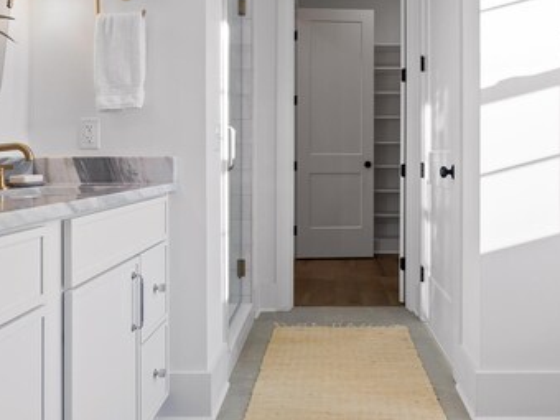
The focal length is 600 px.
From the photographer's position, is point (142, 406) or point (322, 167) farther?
point (322, 167)

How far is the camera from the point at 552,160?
218 centimetres

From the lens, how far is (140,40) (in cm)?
214

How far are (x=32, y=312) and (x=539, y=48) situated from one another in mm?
1884

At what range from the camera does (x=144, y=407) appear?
196cm

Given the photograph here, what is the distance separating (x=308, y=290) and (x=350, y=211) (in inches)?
58.4

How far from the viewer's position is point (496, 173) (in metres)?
2.20

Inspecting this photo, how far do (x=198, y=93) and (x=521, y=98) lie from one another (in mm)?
1203

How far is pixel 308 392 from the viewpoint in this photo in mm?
2577

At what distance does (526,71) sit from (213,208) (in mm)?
1300

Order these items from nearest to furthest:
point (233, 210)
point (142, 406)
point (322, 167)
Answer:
point (142, 406)
point (233, 210)
point (322, 167)

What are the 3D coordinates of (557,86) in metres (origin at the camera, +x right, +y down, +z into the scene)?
(1.04, -0.46, 2.15)

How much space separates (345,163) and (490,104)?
3.52 m

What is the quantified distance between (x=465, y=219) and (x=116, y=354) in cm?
147

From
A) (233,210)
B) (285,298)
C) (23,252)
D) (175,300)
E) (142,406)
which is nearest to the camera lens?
(23,252)

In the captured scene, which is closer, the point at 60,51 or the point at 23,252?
the point at 23,252

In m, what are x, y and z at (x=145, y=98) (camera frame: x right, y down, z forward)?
(-0.49, -0.41, 2.24)

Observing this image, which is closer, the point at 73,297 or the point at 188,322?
the point at 73,297

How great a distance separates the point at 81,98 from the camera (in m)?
2.27

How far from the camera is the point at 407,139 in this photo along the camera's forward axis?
374 centimetres

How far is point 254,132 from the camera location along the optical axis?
371cm

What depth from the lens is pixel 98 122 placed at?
226 cm

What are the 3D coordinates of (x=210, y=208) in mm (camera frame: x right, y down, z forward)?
(-261, -10, 2321)
